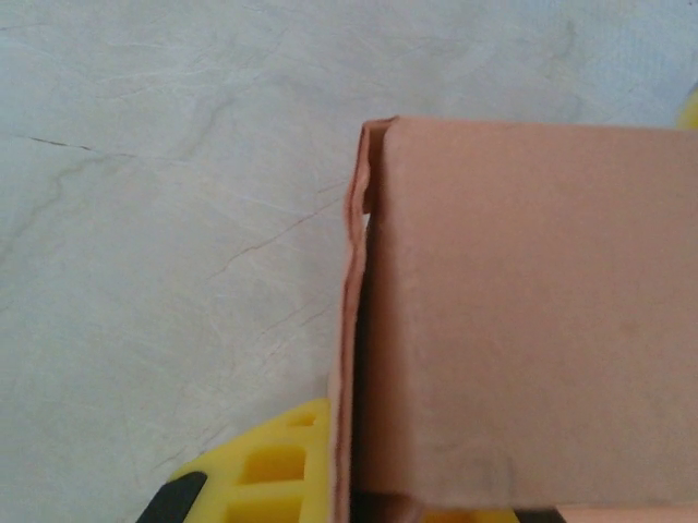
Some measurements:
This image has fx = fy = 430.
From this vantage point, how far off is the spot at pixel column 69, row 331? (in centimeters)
11.7 centimeters

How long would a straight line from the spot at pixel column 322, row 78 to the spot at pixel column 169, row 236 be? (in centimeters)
11.0 centimeters

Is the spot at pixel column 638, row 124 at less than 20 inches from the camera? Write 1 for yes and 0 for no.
1

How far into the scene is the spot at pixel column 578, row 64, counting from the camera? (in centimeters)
28.8 centimeters

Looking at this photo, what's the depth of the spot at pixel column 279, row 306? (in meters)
0.139 meters

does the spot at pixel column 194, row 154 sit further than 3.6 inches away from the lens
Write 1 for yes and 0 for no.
1

